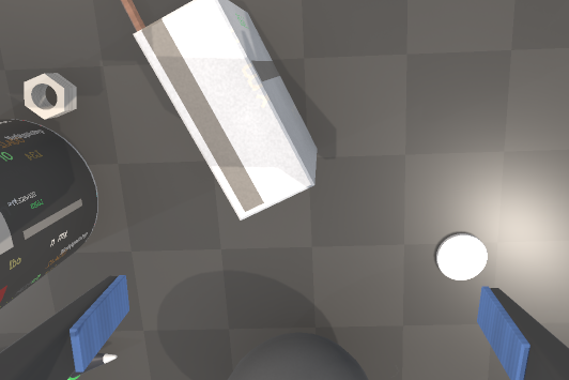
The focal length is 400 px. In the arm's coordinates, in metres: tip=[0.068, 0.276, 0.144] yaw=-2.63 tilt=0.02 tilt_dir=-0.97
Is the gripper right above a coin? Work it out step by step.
Coin: at (461, 257)
Going straight down, the gripper lands at: (309, 213)
Offset right in the image ~ 0.068 m
Offset up in the image ~ -0.018 m
Image right, in the arm's axes = (cos(yaw), sin(yaw)) = (cos(-2.63), sin(-2.63)) = (-0.872, -0.490)
Image up, in the arm's axes = (-sin(yaw), cos(yaw)) = (0.490, -0.872)
Move = offset right * image right + offset up * image up = 0.068 * (-0.872, -0.490) + (-0.018) * (0.490, -0.872) = (-0.068, -0.018) m
New position = tip + move = (0.068, 0.276) + (-0.068, -0.018) = (0.000, 0.258) m
Length of the move = sqrt((-0.068)**2 + (-0.018)**2) = 0.070 m
Lined up (within 0.02 m)? 0.070 >= 0.02, so no
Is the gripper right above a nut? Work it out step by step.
Nut: at (41, 101)
Going straight down, the gripper lands at: (309, 213)
Offset right in the image ~ -0.112 m
Offset up in the image ~ 0.048 m
Image right, in the arm's axes = (cos(yaw), sin(yaw)) = (cos(-2.63), sin(-2.63)) = (-0.872, -0.490)
Image up, in the arm's axes = (-sin(yaw), cos(yaw)) = (0.490, -0.872)
Move = offset right * image right + offset up * image up = -0.112 * (-0.872, -0.490) + 0.048 * (0.490, -0.872) = (0.121, 0.013) m
New position = tip + move = (0.068, 0.276) + (0.121, 0.013) = (0.189, 0.289) m
Length of the move = sqrt(0.121**2 + 0.013**2) = 0.122 m
Lined up (within 0.02 m)? 0.122 >= 0.02, so no
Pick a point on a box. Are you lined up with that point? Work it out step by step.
Box: at (232, 102)
Going straight down, the gripper lands at: (309, 213)
Offset right in the image ~ -0.021 m
Offset up in the image ~ 0.054 m
Image right, in the arm's axes = (cos(yaw), sin(yaw)) = (cos(-2.63), sin(-2.63)) = (-0.872, -0.490)
Image up, in the arm's axes = (-sin(yaw), cos(yaw)) = (0.490, -0.872)
Move = offset right * image right + offset up * image up = -0.021 * (-0.872, -0.490) + 0.054 * (0.490, -0.872) = (0.045, -0.037) m
New position = tip + move = (0.068, 0.276) + (0.045, -0.037) = (0.113, 0.239) m
Length of the move = sqrt(0.045**2 + (-0.037)**2) = 0.058 m
Lined up (within 0.02 m)? 0.058 >= 0.02, so no
